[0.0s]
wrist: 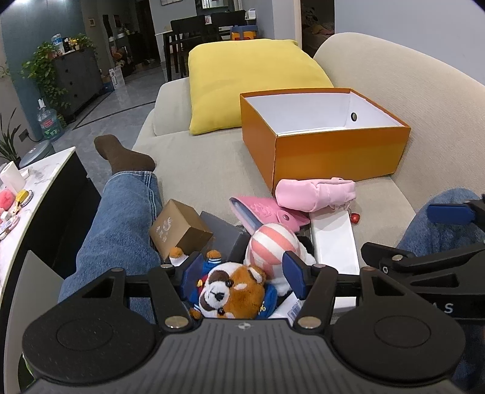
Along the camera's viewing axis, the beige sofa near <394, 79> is 40 cm out.
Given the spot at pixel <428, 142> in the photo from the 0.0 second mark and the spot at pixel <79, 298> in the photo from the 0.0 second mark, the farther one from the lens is the spot at pixel <428, 142> in the photo from the 0.0 second mark.
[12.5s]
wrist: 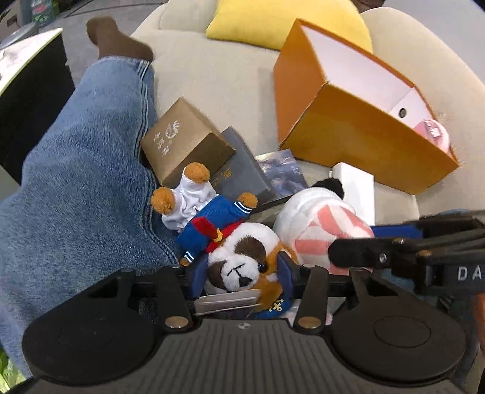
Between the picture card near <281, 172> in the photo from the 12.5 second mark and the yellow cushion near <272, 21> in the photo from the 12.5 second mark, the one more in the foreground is the picture card.
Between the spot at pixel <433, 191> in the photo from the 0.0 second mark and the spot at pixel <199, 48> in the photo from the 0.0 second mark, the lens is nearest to the spot at pixel <433, 191> in the photo from the 0.0 second mark.
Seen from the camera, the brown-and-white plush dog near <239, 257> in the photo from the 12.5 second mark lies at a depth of 12 cm.
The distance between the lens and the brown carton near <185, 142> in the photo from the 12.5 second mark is 15 cm.
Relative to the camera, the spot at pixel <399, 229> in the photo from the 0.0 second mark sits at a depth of 33 cm.
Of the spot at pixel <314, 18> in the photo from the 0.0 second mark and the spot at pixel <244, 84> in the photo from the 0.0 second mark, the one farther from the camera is the spot at pixel <314, 18> in the photo from the 0.0 second mark.
